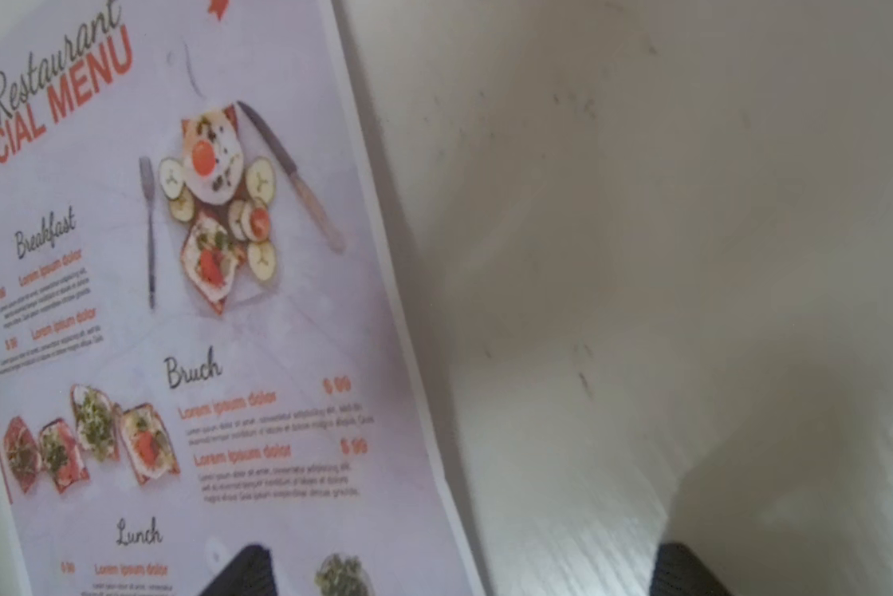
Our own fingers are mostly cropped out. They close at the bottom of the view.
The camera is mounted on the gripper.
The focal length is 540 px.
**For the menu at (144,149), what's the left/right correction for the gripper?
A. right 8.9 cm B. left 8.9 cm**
B

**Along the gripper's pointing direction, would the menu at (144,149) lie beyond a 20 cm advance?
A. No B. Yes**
A

